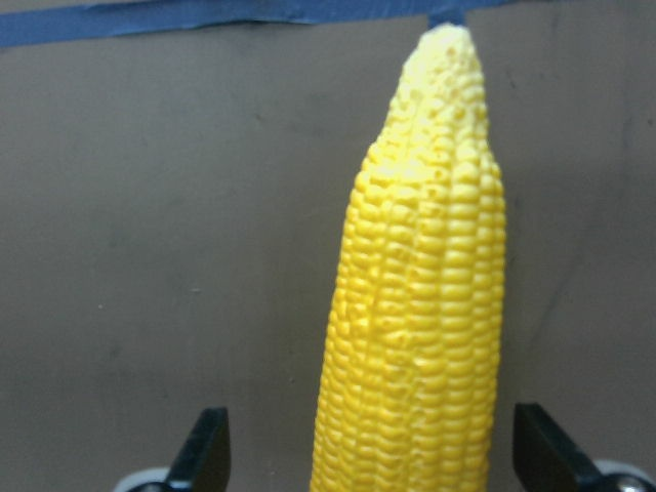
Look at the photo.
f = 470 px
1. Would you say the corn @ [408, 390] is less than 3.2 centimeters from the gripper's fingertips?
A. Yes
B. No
B
